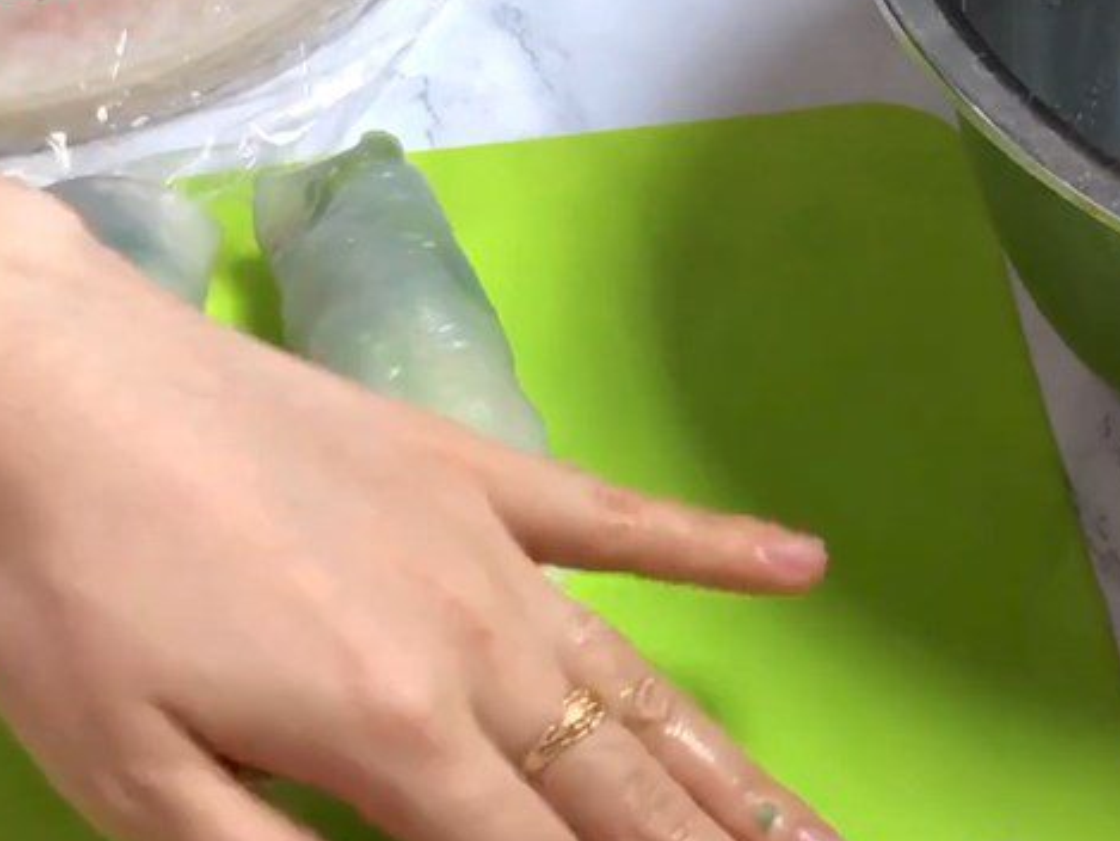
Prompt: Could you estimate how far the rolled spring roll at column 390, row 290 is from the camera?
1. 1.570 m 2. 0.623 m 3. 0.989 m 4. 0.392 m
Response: 2

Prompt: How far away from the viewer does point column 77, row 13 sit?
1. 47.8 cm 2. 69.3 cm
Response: 2

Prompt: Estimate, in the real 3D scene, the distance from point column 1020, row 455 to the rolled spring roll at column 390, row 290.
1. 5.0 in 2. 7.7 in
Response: 1

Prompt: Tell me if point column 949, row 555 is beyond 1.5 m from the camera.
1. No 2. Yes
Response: 1

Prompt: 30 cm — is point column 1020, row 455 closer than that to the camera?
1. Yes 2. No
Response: 2

